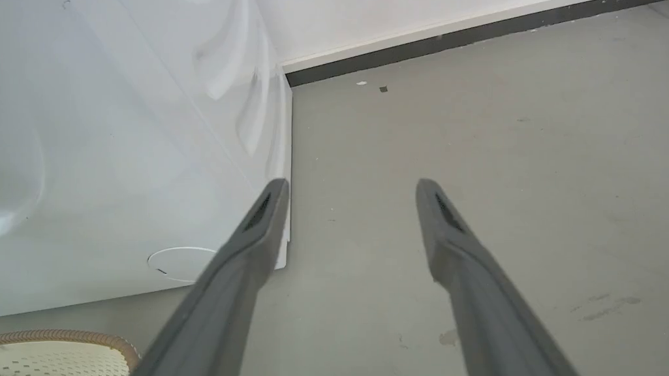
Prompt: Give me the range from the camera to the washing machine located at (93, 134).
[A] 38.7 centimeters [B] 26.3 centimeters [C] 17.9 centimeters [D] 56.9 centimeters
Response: [B]

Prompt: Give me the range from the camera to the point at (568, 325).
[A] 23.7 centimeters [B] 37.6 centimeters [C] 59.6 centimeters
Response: [B]

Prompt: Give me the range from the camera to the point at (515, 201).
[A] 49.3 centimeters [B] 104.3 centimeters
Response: [A]

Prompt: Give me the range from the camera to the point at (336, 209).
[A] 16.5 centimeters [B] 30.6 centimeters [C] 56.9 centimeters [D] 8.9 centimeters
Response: [C]

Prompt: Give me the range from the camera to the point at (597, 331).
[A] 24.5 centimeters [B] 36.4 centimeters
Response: [B]

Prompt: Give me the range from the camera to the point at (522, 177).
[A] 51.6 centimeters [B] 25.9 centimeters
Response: [A]

